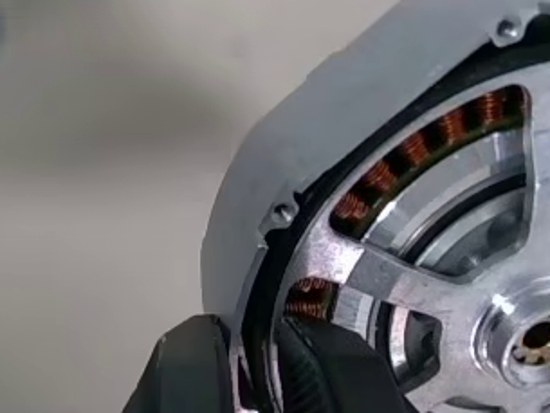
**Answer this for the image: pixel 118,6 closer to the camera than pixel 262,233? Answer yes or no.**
No

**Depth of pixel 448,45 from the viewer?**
8.3 cm

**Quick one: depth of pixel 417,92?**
8.2 cm

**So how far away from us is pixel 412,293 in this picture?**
9.3 cm

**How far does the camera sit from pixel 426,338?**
10.0 cm

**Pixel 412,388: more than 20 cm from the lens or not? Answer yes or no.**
No

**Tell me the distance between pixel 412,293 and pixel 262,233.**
2.1 cm

